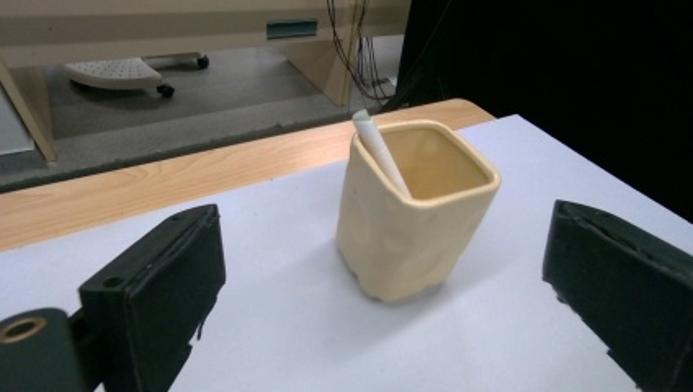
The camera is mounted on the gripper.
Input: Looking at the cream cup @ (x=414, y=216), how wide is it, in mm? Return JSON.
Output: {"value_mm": 97}
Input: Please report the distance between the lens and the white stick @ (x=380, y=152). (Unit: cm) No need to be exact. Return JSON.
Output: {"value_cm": 23}
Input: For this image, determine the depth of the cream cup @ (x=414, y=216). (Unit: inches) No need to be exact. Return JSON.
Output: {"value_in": 8}
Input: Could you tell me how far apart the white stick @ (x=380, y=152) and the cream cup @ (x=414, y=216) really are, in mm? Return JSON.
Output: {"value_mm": 54}
